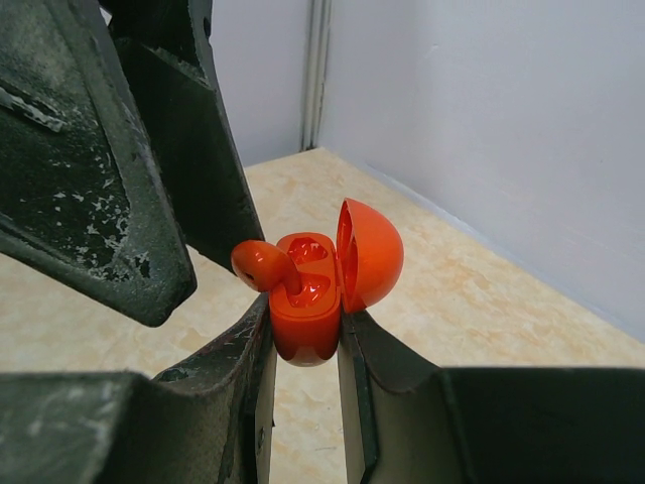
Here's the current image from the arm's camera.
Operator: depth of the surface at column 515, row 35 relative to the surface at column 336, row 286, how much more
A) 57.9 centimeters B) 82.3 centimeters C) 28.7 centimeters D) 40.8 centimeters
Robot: D
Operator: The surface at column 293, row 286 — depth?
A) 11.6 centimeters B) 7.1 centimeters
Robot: A
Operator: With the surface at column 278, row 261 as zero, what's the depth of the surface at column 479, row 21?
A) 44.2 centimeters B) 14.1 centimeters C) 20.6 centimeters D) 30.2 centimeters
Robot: A
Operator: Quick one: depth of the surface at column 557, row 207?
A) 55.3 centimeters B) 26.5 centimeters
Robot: A
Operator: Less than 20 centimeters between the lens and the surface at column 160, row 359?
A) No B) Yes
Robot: A
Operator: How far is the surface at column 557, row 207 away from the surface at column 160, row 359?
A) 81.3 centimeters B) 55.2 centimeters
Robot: B
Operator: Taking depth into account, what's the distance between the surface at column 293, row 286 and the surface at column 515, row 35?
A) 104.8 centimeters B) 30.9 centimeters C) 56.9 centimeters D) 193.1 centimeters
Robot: C
